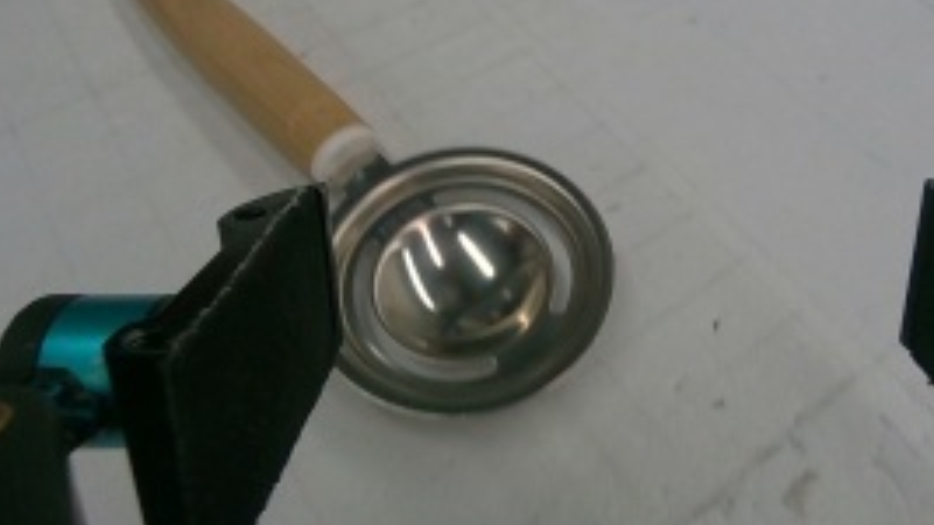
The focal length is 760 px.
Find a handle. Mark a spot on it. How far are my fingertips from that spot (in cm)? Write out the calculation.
Where the fingertips would meet: at (601, 239), depth ≈ 11.2 cm
Handle: at (281, 99), depth ≈ 20.4 cm
Ahead = object depth − fingertip depth = 20.4 − 11.2 = 9.2 cm
Right of the fingertips ≈ -7.8 cm
Down from the fingertips ≈ -3.2 cm
Distance = √(ahead² + right² + down²) = √(9.2² + (-7.8)² + (-3.2)²) = 12.5 cm
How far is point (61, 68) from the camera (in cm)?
23.5
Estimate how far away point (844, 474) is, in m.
0.168
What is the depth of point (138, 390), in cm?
6.4
